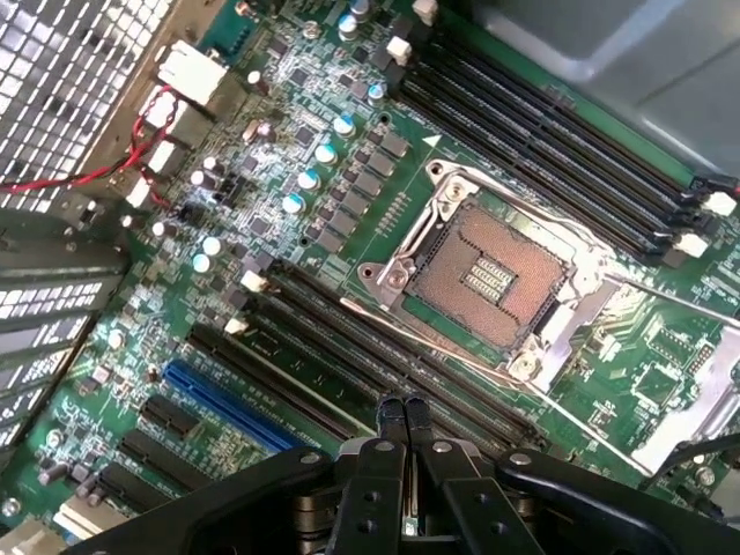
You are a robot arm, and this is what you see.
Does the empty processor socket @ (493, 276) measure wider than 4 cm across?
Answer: yep
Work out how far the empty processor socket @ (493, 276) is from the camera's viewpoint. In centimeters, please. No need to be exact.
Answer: 21 cm
